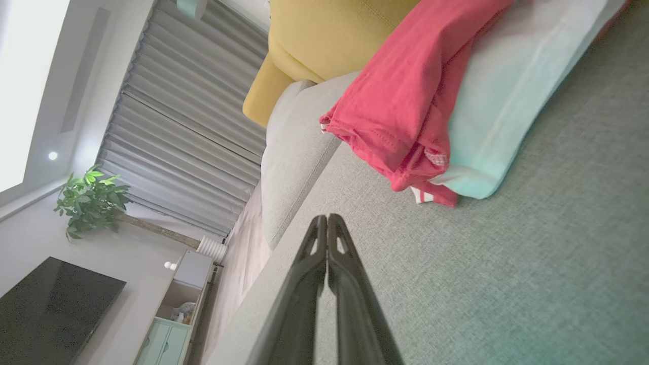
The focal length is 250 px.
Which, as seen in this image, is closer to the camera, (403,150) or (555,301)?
(555,301)

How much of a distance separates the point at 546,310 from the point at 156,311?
2.822 meters

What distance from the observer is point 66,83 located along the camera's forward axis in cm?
252.8

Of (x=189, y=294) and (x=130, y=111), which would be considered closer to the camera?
(x=189, y=294)

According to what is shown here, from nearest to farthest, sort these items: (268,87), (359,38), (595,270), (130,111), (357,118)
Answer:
(595,270) → (357,118) → (359,38) → (268,87) → (130,111)

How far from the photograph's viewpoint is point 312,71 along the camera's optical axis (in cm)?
145.0

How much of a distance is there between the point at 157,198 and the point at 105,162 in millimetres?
794

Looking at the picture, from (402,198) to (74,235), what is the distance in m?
3.688

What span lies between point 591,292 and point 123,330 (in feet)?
9.995

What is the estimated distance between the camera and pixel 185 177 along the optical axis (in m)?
3.580

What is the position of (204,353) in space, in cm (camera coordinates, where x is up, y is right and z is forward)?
(-126.3, -100.9, 205.7)

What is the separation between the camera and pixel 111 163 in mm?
3335

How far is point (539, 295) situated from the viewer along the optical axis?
0.108 meters

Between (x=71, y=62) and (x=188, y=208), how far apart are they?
2.118 metres

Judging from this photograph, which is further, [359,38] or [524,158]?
[359,38]

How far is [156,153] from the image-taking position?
11.116 feet

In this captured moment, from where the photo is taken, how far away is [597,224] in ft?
0.327

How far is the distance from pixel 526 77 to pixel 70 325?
298.7 cm

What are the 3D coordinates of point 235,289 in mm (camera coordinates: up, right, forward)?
(-749, -778, 2149)

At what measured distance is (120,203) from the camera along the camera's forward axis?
2803 mm

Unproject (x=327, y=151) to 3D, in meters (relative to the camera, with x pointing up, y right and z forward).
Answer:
(0.123, 0.005, 0.598)

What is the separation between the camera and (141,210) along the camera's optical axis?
357.3 cm

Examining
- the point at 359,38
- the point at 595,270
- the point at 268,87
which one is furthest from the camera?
the point at 268,87
